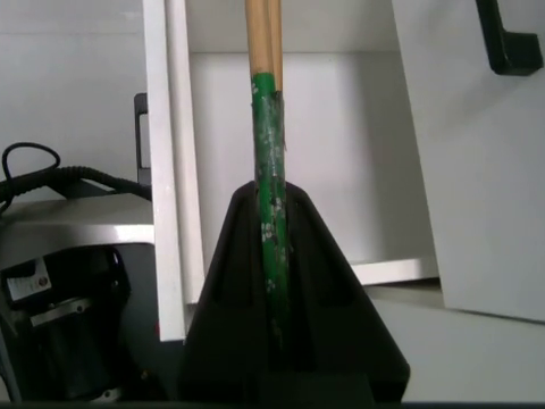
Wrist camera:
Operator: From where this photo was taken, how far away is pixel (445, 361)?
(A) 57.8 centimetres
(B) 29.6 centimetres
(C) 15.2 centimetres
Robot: B
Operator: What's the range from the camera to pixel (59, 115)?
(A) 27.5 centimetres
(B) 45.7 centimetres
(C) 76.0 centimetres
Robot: C
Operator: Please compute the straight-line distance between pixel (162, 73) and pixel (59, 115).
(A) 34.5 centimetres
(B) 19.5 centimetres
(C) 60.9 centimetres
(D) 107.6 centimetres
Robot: C
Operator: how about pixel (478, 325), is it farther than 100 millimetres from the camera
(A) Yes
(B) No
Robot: A
